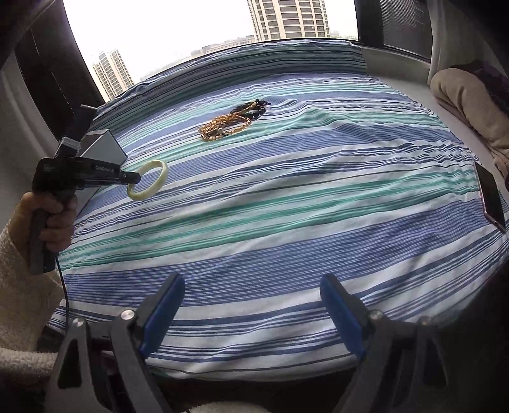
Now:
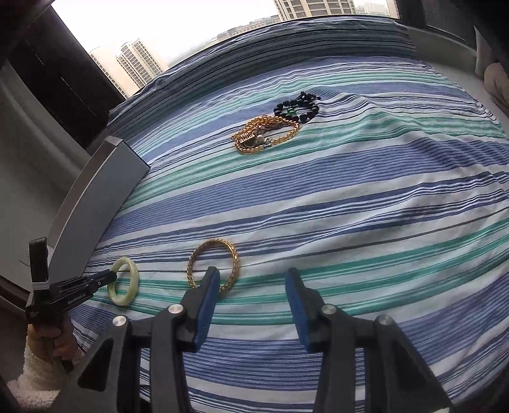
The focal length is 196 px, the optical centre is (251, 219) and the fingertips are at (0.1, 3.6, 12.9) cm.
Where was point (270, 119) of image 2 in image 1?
[229, 117]
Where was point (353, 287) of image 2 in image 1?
[286, 212]
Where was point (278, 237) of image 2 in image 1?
[229, 187]
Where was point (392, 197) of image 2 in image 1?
[317, 159]
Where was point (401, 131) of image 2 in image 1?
[330, 120]
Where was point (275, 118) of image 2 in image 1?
[234, 116]
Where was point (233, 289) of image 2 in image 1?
[195, 223]
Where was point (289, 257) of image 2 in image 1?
[237, 195]
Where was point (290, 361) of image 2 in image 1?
[242, 271]
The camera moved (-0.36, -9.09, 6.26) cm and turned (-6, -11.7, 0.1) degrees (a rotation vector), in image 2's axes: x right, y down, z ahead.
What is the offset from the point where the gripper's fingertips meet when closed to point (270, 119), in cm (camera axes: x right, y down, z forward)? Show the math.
Same point in image 1: (229, 117)
Lens distortion: too large to triangulate
Estimated depth ~ 28.8 cm
Right of the camera ~ 3.0 cm
Down from the camera ~ -16.2 cm
Offset = (right, down, depth) - fingertips = (3.0, -16.2, 28.8) - (0.1, 3.6, 12.9) = (2.9, -19.8, 15.9) cm
Between the fingers? no
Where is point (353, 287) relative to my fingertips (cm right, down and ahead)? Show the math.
Same point in image 1: (286, 212)
Lens distortion: too large to triangulate
Estimated depth ~ 14.6 cm
Right of the camera ~ 8.8 cm
Down from the camera ~ 6.0 cm
Offset = (right, down, depth) - fingertips = (8.8, 6.0, 14.6) - (0.1, 3.6, 12.9) = (8.7, 2.4, 1.7) cm
Between the fingers? no
